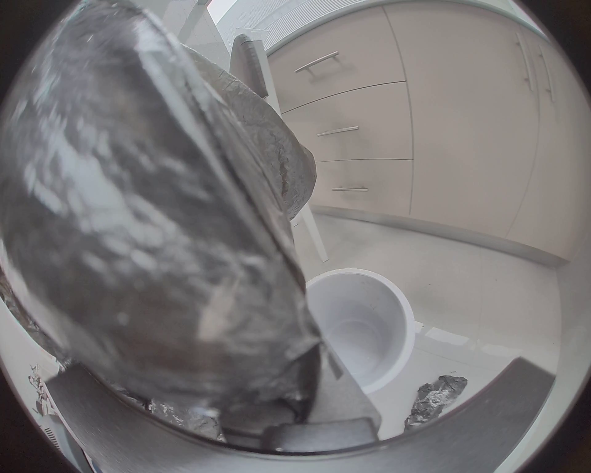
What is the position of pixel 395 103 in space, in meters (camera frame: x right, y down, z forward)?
(0.263, -0.353, 0.301)

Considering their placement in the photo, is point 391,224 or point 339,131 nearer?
point 339,131

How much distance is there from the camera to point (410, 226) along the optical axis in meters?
0.600

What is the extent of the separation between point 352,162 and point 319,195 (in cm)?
24.2

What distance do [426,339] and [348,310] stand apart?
252 millimetres

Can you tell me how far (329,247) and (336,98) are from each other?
574 millimetres

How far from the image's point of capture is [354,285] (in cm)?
32.8

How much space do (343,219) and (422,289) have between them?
0.506 m

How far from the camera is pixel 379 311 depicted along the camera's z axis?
1.084 feet

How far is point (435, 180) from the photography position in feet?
1.225

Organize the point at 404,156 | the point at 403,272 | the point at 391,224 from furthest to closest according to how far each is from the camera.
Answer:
1. the point at 391,224
2. the point at 403,272
3. the point at 404,156

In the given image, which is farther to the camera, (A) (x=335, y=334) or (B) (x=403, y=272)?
(B) (x=403, y=272)

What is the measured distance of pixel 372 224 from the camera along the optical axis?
71.9cm

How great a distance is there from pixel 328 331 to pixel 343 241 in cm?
40.4

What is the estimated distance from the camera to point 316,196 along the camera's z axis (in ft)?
2.494

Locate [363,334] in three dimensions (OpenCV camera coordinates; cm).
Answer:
(19.4, 28.0, 39.2)

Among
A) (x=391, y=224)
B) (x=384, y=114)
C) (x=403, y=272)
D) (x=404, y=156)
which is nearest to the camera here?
(x=384, y=114)

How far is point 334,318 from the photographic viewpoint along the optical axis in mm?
420

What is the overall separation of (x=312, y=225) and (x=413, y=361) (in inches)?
20.32

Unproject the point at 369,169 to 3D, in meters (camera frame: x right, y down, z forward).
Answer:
(0.254, -0.233, 0.498)

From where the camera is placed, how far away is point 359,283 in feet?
1.045

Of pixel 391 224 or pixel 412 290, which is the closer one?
pixel 412 290

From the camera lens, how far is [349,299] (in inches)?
14.57
